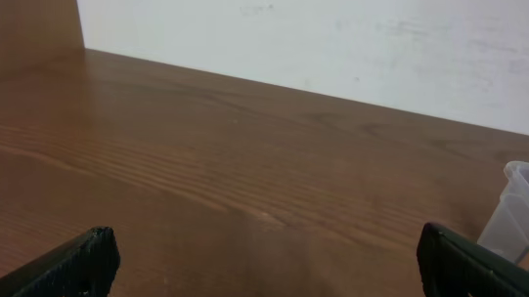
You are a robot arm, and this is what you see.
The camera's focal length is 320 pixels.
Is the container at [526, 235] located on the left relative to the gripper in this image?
Nope.
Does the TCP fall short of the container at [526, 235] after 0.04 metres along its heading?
Yep.
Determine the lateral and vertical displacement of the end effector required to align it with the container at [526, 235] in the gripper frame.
Right by 0.199 metres, then down by 0.104 metres.
